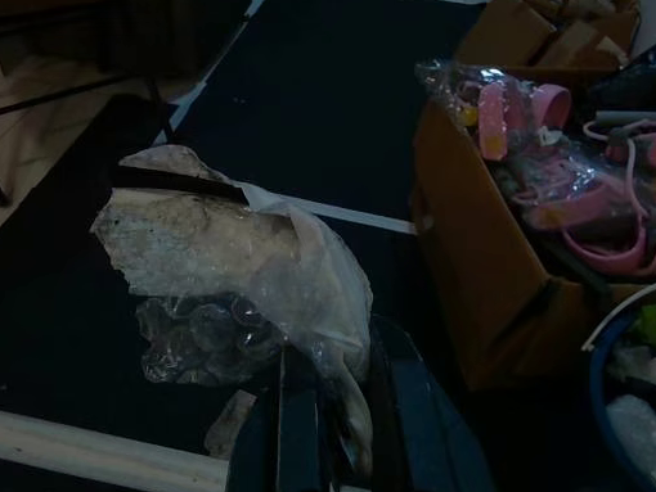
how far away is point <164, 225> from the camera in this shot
10.1 cm
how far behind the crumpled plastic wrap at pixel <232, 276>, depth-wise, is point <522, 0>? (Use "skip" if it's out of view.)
125.0 cm
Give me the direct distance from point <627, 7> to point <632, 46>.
9.5 cm
